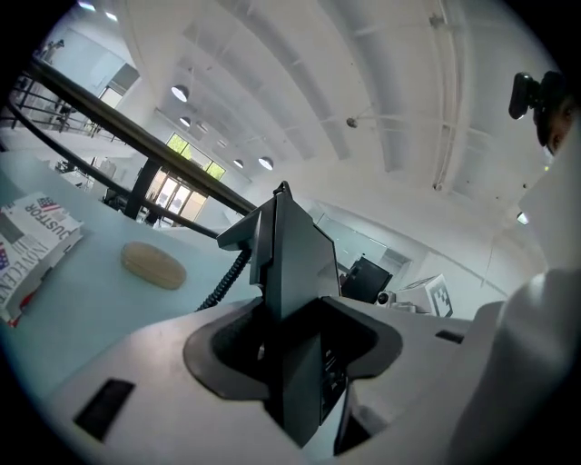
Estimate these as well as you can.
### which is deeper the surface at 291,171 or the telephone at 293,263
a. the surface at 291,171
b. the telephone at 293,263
a. the surface at 291,171

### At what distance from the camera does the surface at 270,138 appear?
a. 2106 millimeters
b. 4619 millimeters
b. 4619 millimeters

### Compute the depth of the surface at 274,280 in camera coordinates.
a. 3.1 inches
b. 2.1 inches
a. 3.1 inches

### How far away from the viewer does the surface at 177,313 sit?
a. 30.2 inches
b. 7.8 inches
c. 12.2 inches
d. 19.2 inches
b. 7.8 inches

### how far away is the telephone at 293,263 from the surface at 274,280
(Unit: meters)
0.017 meters

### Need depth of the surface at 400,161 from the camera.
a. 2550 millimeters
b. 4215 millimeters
a. 2550 millimeters

